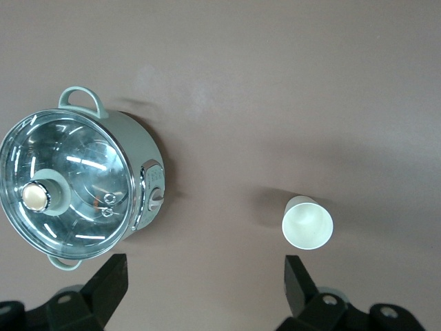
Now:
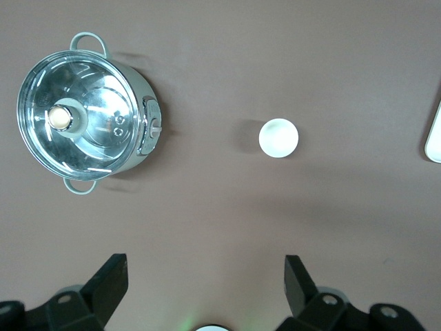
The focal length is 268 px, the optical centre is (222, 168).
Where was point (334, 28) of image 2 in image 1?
[390, 84]
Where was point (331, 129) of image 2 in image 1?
[375, 208]
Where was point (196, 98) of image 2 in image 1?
[209, 157]
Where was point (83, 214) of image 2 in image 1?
[77, 272]
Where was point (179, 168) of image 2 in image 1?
[185, 235]
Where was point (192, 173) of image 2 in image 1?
[200, 242]
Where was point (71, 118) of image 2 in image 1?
[48, 196]
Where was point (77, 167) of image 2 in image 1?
[63, 239]
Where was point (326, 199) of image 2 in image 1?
[362, 291]
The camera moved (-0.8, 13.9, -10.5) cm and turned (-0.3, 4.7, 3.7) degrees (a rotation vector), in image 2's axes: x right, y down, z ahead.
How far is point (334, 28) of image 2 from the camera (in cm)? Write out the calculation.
Match in image 1: (390, 84)
Lens distortion: small
Corrected for the turn = (390, 84) rotated by (0.3, -4.7, -3.7) degrees = (356, 77)
Disparity in y = 77 − 28 = 49 px
Pixels from centre = 77 − 168 = -91 px
Depth = (focal length × move down − pixels from centre × move ahead) ÷ disparity = (268 × 13.9 − (-91) × (-10.5)) ÷ 49 = (3725.2 − 955.5) ÷ 49 = 2769.7 ÷ 49 = 56.5 cm
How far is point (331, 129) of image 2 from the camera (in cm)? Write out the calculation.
Match in image 1: (375, 208)
Lens distortion: small
Corrected for the turn = (375, 208) rotated by (0.3, -4.7, -3.7) degrees = (349, 196)
Disparity in y = 196 − 129 = 67 px
Pixels from centre = 196 − 168 = 28 px
Depth = (focal length × move down − pixels from centre × move ahead) ÷ disparity = (268 × 13.9 − 28 × (-10.5)) ÷ 67 = (3725.2 − (-294)) ÷ 67 = 4019.2 ÷ 67 = 60.0 cm
